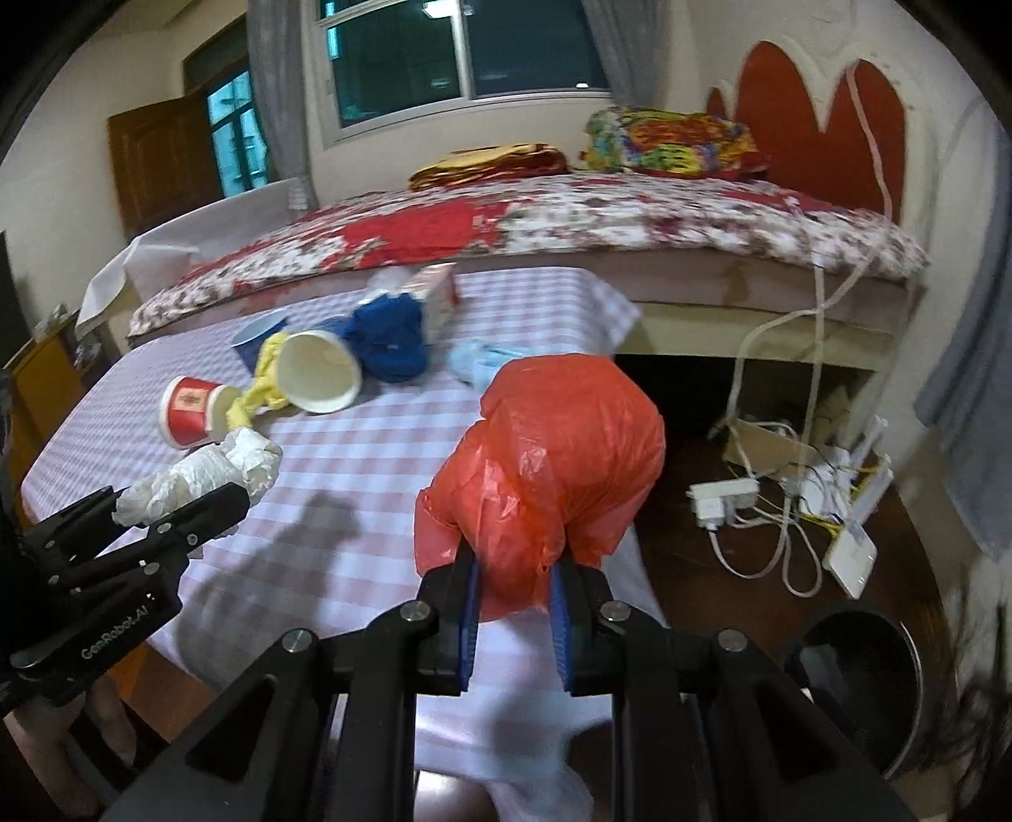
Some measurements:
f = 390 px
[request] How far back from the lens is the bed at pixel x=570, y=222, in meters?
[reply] Somewhere near 0.486 meters.
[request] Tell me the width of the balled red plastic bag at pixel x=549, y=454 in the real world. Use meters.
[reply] Around 0.057 meters across.
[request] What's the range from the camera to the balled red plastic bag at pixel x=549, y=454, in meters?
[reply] I'd say 0.098 meters.
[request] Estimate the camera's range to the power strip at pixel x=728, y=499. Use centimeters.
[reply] It's roughly 62.6 centimeters from the lens.
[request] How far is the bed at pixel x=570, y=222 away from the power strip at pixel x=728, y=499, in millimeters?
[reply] Somewhere around 542 millimeters.
